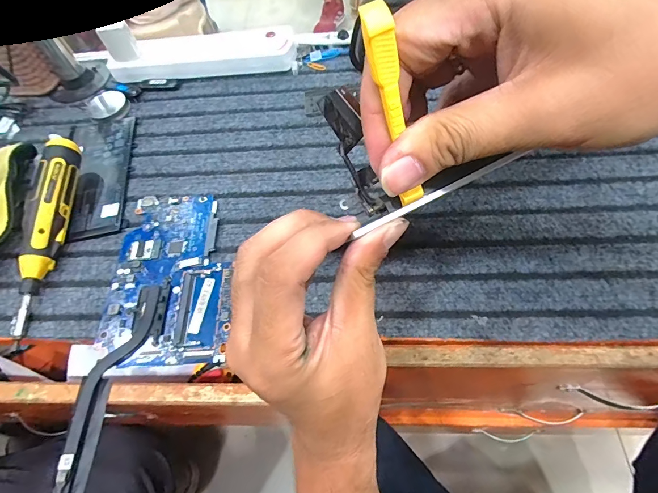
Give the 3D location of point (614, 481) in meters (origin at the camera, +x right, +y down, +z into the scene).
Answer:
(0.671, 0.553, 0.868)

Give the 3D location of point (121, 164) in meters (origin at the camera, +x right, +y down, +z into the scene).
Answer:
(-0.256, -0.102, 0.455)

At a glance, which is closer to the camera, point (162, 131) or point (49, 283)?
point (49, 283)

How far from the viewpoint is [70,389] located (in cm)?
33.0

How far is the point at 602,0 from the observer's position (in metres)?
0.106

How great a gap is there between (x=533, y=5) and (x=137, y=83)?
55.9cm

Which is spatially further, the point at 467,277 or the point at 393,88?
the point at 467,277

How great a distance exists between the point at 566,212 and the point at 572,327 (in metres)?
0.119

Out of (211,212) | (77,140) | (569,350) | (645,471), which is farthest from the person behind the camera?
(645,471)

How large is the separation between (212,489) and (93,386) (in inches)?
32.52

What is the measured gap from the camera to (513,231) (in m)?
0.360

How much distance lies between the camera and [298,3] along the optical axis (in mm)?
2333

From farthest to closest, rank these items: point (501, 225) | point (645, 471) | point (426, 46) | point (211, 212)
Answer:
point (645, 471) > point (211, 212) > point (501, 225) > point (426, 46)

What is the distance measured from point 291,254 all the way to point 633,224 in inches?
14.43

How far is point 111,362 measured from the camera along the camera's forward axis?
12.97 inches

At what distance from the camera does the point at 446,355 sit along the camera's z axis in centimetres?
31.3

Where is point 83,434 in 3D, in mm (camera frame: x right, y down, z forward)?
(-199, 153, 300)

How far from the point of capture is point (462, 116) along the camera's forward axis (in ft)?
0.441

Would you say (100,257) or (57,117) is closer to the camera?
(100,257)

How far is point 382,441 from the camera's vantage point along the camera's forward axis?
1.779 ft

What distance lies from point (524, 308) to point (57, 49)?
2.176 ft

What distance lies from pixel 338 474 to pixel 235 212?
0.282m

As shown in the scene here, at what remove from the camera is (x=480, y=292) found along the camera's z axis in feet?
1.090
